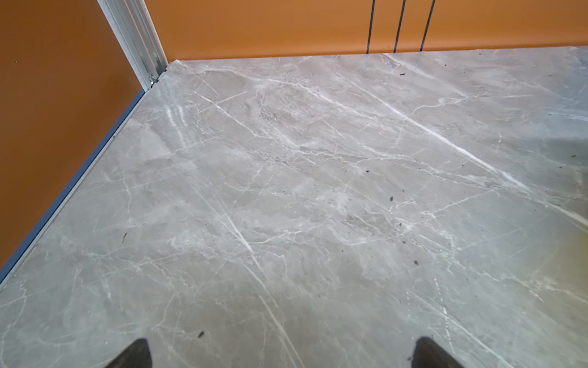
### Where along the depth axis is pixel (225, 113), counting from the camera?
It's about 32.1 cm away.

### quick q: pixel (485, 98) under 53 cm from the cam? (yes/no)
yes

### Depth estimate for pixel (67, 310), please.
Its depth is about 18.1 cm.

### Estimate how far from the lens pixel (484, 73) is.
Pixel (484, 73) sits about 32.6 cm away.

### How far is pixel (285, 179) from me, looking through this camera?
Somewhere near 24.6 cm.

